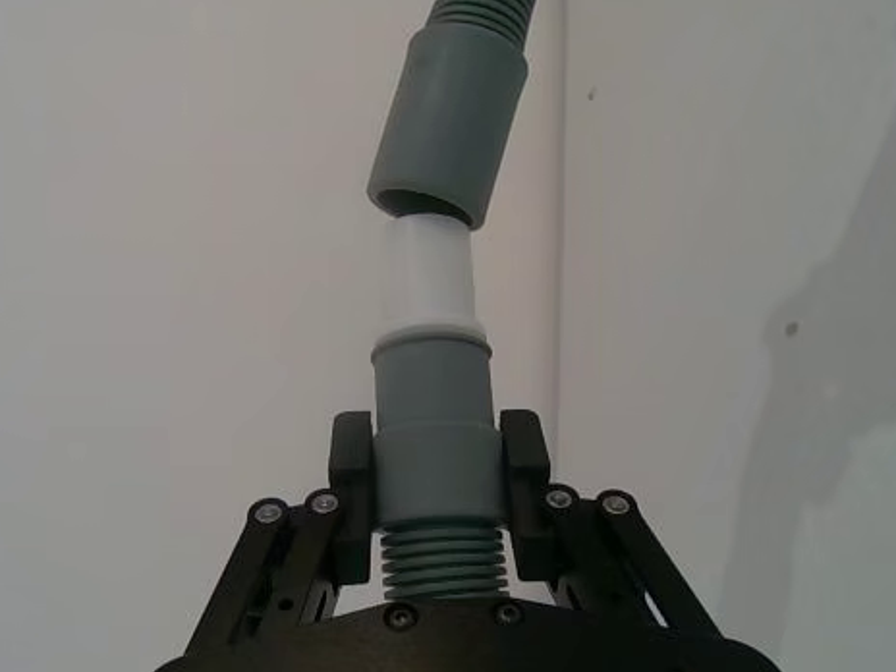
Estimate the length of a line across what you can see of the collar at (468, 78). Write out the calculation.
Real size ≈ 2.7 cm
Endpoints: (405, 60), (520, 93)
Apparent size = sqrt((520 - 405)^2 + (93 - 60)^2) = 120 px
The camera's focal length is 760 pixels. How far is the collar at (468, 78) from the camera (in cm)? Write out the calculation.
Distance from the camera = focal length * real size / apparent size = 760 * 2.7 / 120 = 17.1 cm
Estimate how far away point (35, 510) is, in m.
0.43
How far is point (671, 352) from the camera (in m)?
0.39
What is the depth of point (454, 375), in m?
0.16
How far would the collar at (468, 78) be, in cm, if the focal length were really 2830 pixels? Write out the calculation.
Distance from the camera = focal length * real size / apparent size = 2830 * 2.7 / 120 = 63.7 cm
